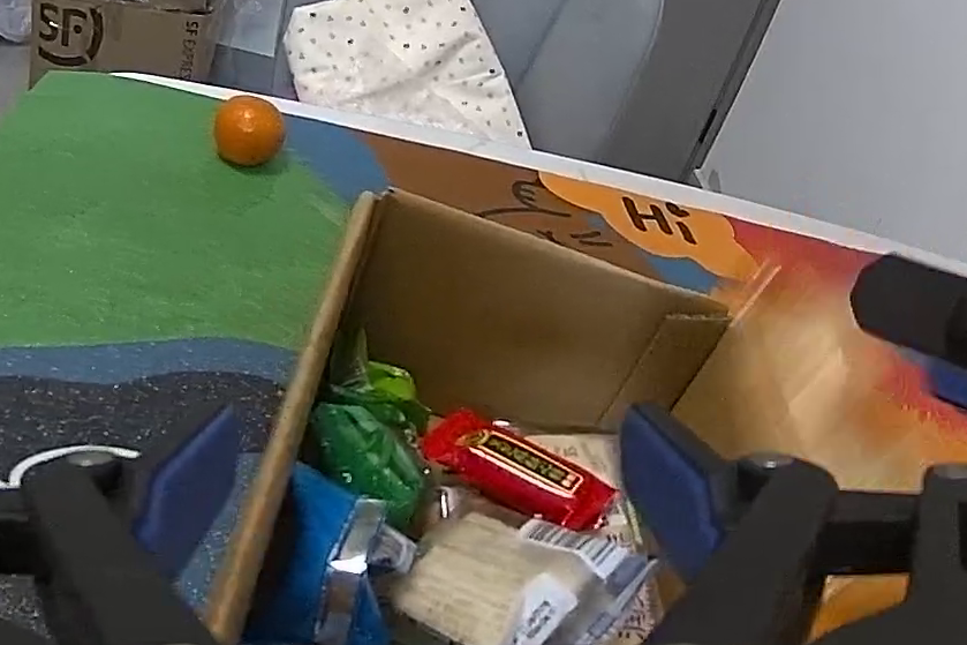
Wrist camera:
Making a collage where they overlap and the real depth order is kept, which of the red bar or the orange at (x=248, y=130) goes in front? The red bar
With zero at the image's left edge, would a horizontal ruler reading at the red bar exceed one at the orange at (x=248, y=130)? Yes
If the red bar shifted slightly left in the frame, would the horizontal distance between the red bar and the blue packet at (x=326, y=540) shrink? Yes
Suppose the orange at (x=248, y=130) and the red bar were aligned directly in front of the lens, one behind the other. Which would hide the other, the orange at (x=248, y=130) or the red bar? The red bar
